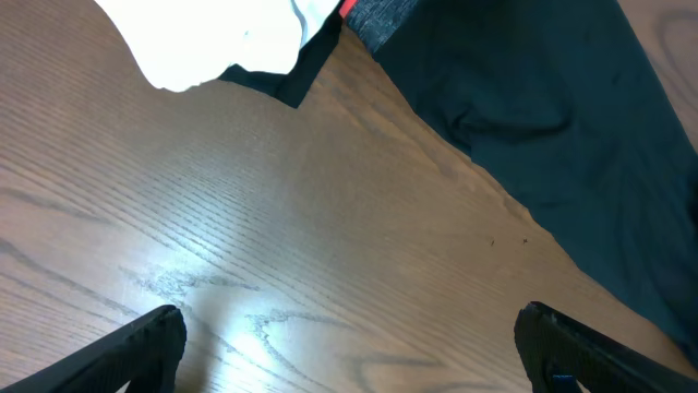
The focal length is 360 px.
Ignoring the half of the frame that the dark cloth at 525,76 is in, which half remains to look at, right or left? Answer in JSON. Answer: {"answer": "left"}
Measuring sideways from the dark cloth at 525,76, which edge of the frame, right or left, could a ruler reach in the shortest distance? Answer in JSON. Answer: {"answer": "right"}
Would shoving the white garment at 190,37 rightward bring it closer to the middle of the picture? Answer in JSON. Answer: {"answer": "yes"}
